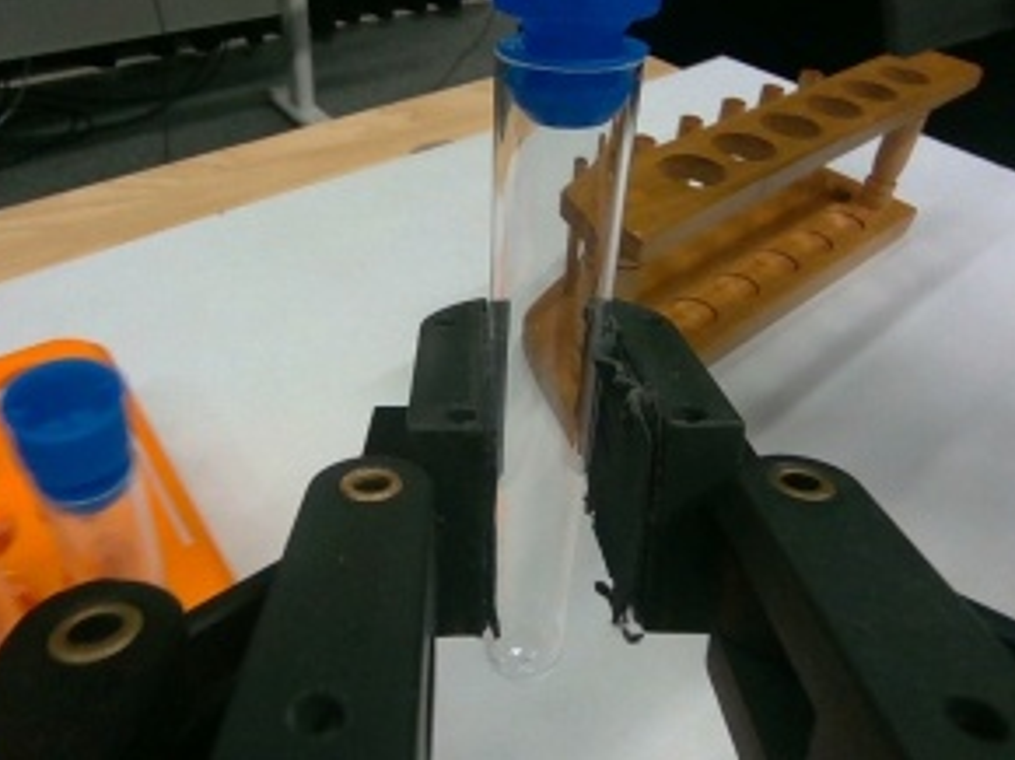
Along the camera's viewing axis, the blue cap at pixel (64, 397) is 4.2 in out.
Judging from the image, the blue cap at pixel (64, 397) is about 0.9 in long.
